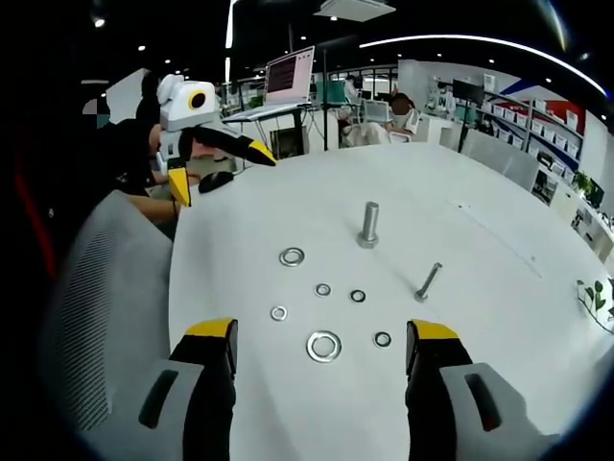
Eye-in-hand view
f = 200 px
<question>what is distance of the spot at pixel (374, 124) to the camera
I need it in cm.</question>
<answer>181.8 centimetres.</answer>
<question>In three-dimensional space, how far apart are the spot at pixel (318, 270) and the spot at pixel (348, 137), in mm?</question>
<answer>2165 millimetres.</answer>
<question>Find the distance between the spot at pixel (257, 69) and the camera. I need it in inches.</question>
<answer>126.8 inches.</answer>
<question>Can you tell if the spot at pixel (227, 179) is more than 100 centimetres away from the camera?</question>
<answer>No.</answer>
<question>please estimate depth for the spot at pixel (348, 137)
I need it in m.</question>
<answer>2.074 metres.</answer>
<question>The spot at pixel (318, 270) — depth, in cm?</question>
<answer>26.3 centimetres.</answer>
